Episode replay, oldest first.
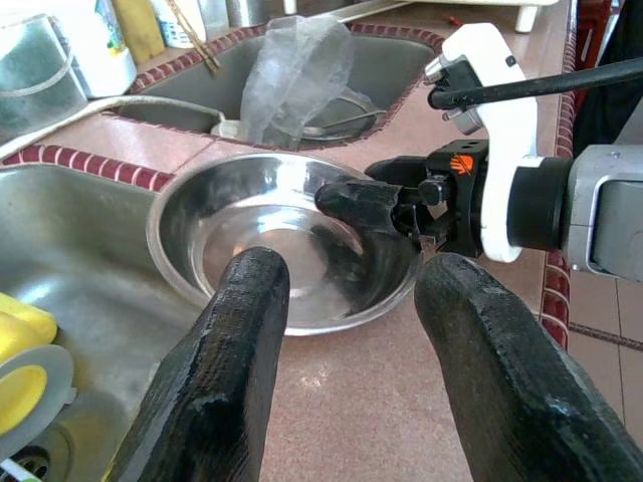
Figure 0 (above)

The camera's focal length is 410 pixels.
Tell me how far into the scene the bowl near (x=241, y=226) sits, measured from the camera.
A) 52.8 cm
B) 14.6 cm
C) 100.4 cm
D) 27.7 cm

D

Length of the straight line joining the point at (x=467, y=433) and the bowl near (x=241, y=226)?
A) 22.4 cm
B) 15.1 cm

A

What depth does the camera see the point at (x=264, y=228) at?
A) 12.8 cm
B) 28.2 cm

B

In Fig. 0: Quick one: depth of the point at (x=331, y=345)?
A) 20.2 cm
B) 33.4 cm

A

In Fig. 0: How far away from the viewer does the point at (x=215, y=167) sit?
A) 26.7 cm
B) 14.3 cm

A

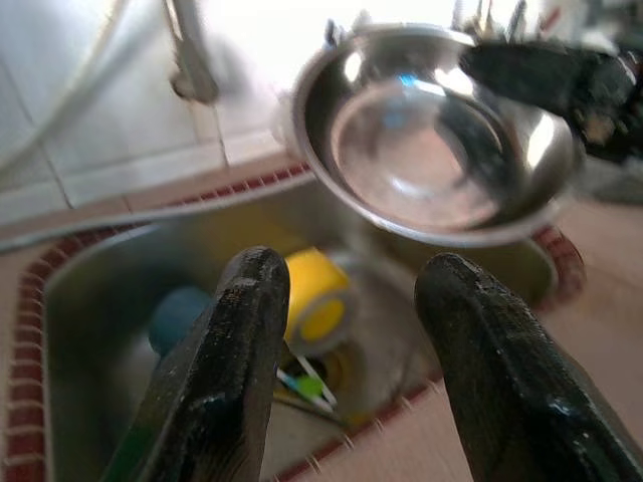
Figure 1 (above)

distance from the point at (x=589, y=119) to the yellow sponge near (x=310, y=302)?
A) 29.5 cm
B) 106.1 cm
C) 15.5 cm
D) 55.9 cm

A

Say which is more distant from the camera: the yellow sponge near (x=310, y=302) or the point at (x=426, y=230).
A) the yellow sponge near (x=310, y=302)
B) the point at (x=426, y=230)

A

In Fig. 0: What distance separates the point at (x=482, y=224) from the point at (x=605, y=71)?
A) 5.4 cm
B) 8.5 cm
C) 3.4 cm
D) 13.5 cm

B

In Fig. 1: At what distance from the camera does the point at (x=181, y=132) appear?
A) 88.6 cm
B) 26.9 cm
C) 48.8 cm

C

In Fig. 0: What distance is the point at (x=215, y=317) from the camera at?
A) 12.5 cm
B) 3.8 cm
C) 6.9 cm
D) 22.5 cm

C

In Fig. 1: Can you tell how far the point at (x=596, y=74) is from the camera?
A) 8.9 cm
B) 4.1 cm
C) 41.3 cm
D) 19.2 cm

D

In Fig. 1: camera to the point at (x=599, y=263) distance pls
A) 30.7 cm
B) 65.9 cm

A

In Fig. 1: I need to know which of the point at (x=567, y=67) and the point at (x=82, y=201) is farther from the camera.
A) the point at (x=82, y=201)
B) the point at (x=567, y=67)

A

